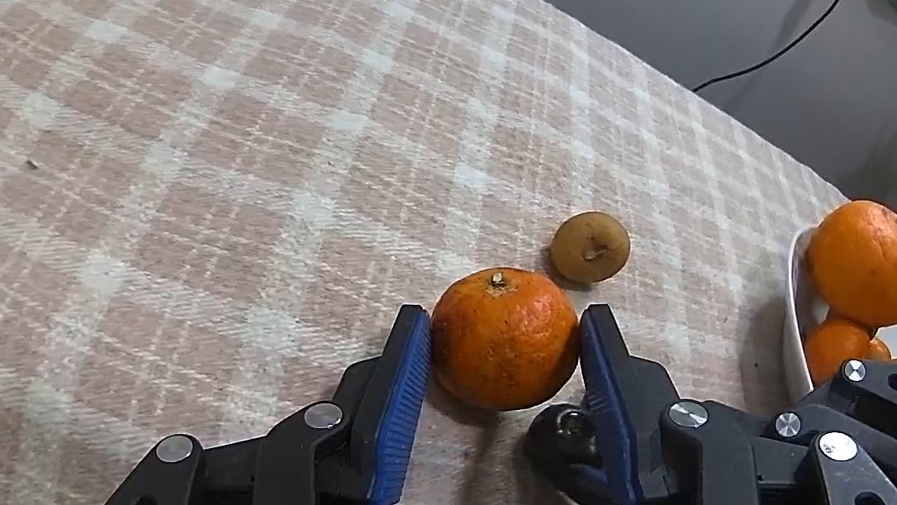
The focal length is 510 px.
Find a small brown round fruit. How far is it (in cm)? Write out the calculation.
Location: (590, 249)
Edges: (550, 247), (629, 247)
Span in the image = 629 - 550 = 79 px
Real span: about 2.8 cm
Distance from the camera = focal length * real span / span in the image = 510 * 2.8 / 79 = 18.1 cm
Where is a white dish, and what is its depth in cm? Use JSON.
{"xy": [797, 387], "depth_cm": 18.0}
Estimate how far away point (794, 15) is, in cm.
44.2
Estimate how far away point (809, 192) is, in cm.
36.9
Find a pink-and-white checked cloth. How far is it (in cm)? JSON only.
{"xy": [168, 185], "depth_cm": 12.0}
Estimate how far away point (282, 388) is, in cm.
10.8
